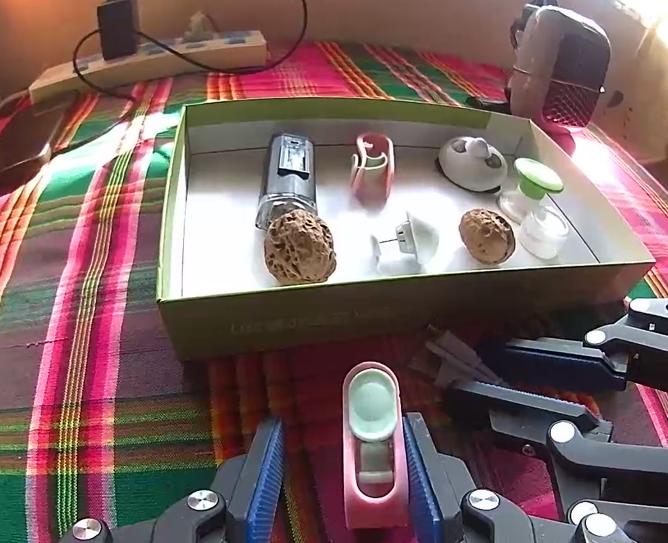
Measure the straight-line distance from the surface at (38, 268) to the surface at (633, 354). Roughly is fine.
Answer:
26 centimetres
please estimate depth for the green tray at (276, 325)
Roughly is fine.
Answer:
13 centimetres
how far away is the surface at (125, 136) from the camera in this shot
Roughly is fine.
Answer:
25 centimetres
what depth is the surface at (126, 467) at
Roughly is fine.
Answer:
11 centimetres
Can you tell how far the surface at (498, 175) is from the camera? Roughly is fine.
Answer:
23 centimetres
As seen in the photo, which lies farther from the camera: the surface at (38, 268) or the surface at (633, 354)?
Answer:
the surface at (38, 268)
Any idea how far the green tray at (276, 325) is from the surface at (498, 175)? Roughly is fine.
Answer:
18 centimetres
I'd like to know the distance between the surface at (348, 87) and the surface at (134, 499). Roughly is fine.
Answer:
35 centimetres
